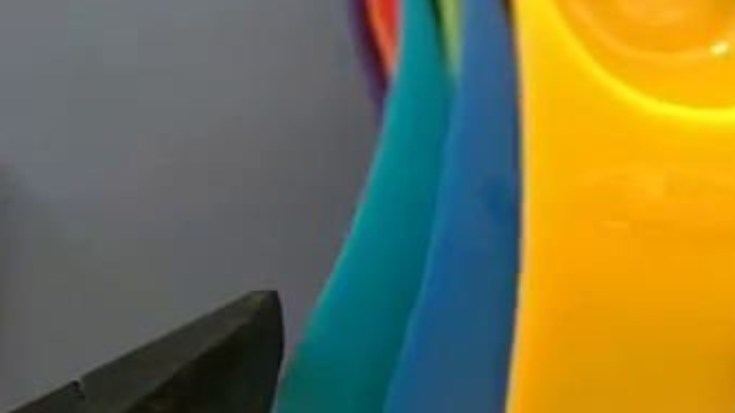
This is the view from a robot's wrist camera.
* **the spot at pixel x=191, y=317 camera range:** 17.3 cm
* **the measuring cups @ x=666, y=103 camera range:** 8.2 cm
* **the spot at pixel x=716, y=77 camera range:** 8.8 cm
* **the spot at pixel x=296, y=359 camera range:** 10.5 cm
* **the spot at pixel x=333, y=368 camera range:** 10.4 cm
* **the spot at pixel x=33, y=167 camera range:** 17.7 cm
